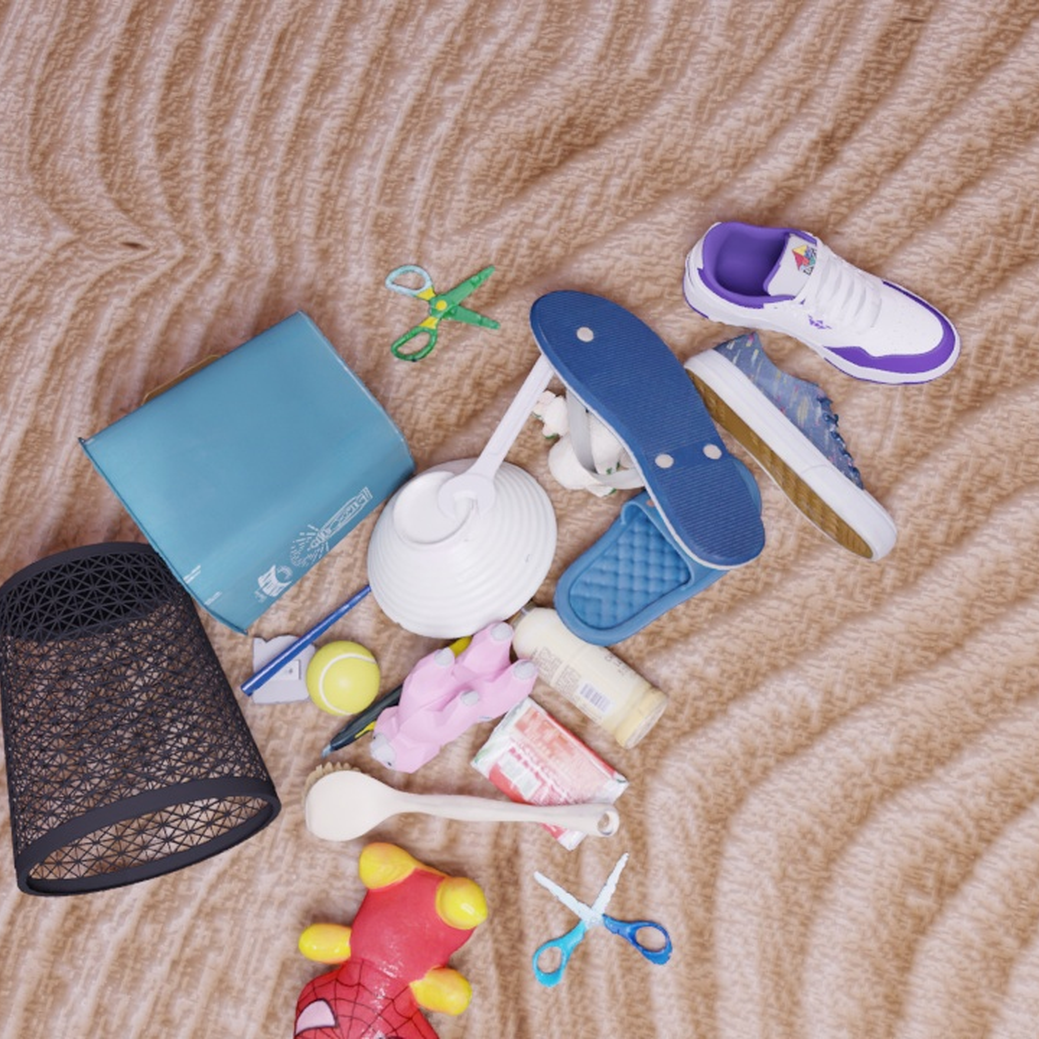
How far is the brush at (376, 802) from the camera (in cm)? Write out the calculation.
Opposite edges: (303, 804), (612, 806)
Real size across the view ≈ 25.5 cm
Size in the image = sqrt((612 - 303)^2 + (806 - 804)^2) = 309 px
Focal length ≈ 1320 px
Depth = focal length * real size / size in the image = 1320 * 25.5 / 309 = 108.9 cm
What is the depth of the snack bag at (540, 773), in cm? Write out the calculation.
Opposite edges: (506, 714), (610, 804)
Real size across the view ≈ 11.7 cm
Size in the image = sqrt((610 - 506)^2 + (804 - 714)^2) = 138 px
Depth = focal length * real size / size in the image = 1320 * 11.7 / 138 = 111.9 cm
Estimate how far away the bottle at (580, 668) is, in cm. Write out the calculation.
Opposite edges: (516, 617), (653, 728)
Real size across the view ≈ 14.9 cm
Size in the image = sqrt((653 - 516)^2 + (728 - 617)^2) = 176 px
Depth = focal length * real size / size in the image = 1320 * 14.9 / 176 = 111.8 cm
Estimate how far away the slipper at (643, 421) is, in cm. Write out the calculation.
Opposite edges: (554, 291), (751, 561)
Real size across the view ≈ 28.1 cm
Size in the image = sqrt((751 - 554)^2 + (561 - 291)^2) = 334 px
Depth = focal length * real size / size in the image = 1320 * 28.1 / 334 = 111.1 cm
